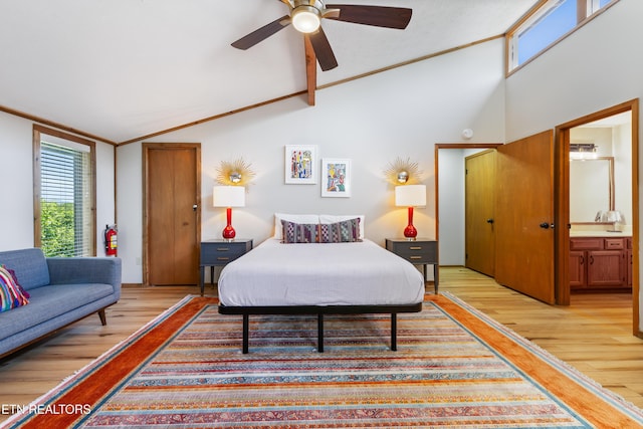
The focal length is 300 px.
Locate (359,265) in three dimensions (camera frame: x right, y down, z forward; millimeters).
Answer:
(293, 399, 2312)

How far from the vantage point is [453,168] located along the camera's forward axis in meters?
5.83

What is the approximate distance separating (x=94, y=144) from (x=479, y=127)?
5.43 meters

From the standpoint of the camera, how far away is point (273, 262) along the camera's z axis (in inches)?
93.2

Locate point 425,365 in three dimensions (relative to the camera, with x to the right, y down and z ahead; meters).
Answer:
(0.74, 1.07, 2.12)

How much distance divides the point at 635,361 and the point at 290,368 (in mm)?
2532

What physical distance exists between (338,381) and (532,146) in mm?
3676

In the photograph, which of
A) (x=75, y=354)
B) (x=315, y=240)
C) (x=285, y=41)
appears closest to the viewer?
(x=75, y=354)

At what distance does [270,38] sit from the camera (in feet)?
9.37

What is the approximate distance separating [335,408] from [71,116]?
3.84 m

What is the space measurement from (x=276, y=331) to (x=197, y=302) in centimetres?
141

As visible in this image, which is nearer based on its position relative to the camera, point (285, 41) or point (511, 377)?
point (511, 377)

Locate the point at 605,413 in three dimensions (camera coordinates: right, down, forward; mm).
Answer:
(1549, 1086, 1623)

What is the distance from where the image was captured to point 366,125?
174 inches

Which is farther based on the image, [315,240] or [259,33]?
[315,240]

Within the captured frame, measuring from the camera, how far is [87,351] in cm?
238

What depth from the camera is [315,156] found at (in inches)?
172

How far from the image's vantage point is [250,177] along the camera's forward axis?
438 centimetres

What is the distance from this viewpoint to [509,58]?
4.32 m

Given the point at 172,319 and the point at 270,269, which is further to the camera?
the point at 172,319

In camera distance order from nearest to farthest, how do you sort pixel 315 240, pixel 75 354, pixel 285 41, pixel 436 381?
1. pixel 436 381
2. pixel 75 354
3. pixel 285 41
4. pixel 315 240

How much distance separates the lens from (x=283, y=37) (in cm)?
289

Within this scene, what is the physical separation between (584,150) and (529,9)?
2.16 m
